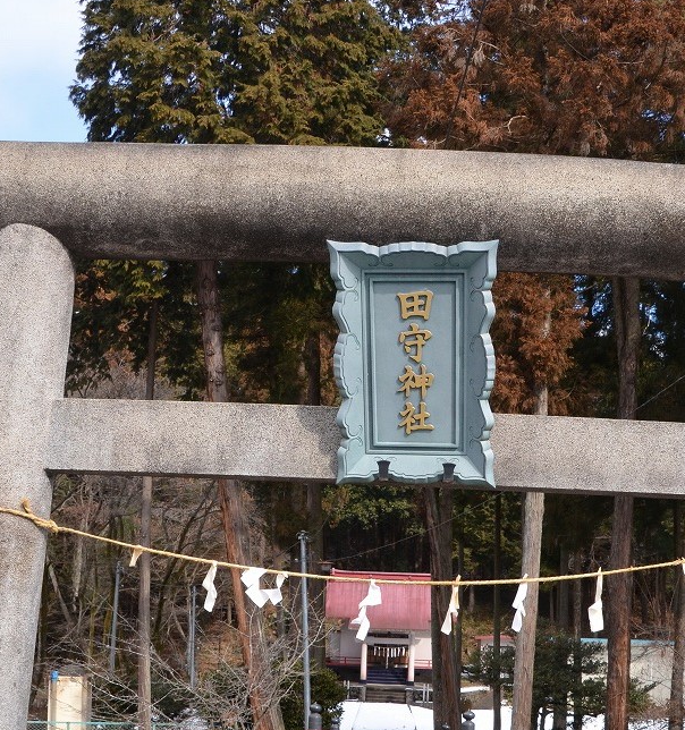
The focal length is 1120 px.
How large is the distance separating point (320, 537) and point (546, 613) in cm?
1964

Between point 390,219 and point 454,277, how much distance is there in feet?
1.34

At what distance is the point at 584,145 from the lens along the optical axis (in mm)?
13883

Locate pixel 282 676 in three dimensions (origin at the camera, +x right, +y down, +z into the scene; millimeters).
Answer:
(-762, 4005, 14646)

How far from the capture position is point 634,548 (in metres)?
26.0

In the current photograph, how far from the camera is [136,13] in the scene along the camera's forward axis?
608 inches

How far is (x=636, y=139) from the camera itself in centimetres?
1467

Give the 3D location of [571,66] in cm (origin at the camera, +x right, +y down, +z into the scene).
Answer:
(289, -379, 1400)

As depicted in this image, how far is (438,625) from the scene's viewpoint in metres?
20.5

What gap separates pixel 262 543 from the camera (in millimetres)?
22168

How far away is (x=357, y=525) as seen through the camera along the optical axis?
1448 inches

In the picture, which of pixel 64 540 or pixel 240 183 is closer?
pixel 240 183

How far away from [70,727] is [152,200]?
47.8 ft

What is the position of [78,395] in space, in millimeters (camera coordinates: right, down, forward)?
(-4632, 523, 19956)

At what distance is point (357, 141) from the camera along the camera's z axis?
16.4m

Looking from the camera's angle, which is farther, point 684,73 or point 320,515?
point 320,515

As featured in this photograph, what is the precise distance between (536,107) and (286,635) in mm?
8160

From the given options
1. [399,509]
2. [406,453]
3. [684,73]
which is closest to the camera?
[406,453]

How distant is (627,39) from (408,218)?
987 centimetres

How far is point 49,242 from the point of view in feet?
18.0

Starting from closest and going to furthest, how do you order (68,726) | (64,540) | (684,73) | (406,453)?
1. (406,453)
2. (684,73)
3. (68,726)
4. (64,540)

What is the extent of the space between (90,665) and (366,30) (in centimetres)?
1069

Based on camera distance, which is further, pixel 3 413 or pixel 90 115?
pixel 90 115
